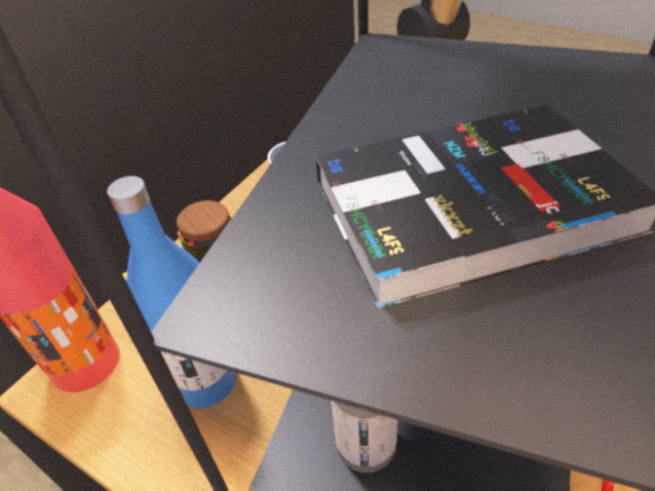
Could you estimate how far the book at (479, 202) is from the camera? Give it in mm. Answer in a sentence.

From the viewpoint of this photo, the book at (479, 202) is 351 mm away.

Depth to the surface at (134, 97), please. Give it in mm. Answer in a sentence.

The surface at (134, 97) sits 856 mm from the camera.

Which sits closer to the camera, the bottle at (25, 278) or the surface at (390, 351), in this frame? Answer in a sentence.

Between the bottle at (25, 278) and the surface at (390, 351), the one more in the foreground is the surface at (390, 351).

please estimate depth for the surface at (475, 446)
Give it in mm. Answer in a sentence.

From where the picture was taken, the surface at (475, 446) is about 564 mm away.

